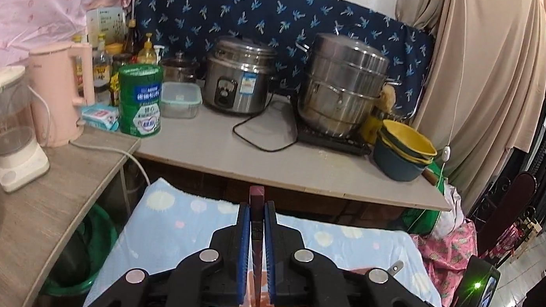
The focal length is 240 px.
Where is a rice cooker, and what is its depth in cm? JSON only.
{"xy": [240, 79], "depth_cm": 77.5}
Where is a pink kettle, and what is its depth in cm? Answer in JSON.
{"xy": [59, 95], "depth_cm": 41.0}
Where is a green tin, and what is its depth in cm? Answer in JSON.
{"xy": [140, 101], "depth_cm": 56.1}
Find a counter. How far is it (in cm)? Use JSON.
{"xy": [295, 166], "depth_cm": 67.7}
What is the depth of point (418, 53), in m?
0.886
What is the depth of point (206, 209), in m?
0.486
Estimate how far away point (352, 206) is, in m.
0.817
